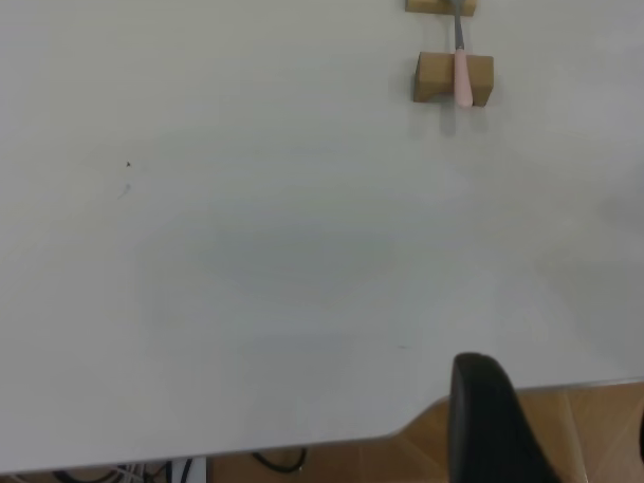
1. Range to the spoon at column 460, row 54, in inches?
21.3
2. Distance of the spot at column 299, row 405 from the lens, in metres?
0.461
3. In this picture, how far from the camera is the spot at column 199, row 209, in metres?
0.522
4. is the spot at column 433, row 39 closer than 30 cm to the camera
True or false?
false
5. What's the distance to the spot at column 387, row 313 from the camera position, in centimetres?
48.7
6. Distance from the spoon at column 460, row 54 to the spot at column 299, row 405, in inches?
12.3
